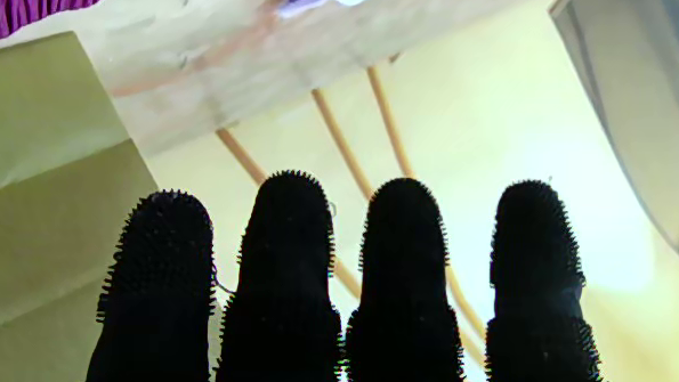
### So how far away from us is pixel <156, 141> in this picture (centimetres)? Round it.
48 centimetres

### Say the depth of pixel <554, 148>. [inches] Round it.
26 inches

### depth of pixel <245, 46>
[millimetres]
402 millimetres

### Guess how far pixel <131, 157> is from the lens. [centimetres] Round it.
29 centimetres

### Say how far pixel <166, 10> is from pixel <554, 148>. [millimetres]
482 millimetres

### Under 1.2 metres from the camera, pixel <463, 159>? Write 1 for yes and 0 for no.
1

